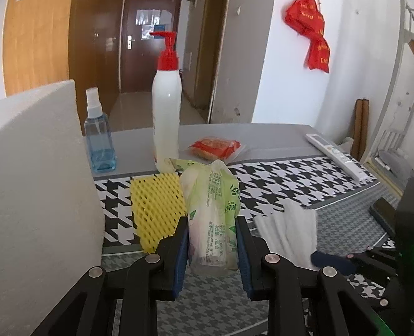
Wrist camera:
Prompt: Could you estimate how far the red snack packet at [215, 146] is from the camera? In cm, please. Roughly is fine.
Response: I'd say 32 cm.

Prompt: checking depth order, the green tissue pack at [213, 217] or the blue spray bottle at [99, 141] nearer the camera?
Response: It's the green tissue pack.

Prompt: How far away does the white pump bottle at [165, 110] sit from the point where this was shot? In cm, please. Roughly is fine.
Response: Approximately 23 cm.

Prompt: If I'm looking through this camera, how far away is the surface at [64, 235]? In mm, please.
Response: Maybe 97 mm.

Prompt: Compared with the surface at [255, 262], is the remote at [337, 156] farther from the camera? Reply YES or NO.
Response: YES

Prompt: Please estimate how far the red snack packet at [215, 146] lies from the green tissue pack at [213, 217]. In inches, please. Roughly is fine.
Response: Straight line: 9 in.

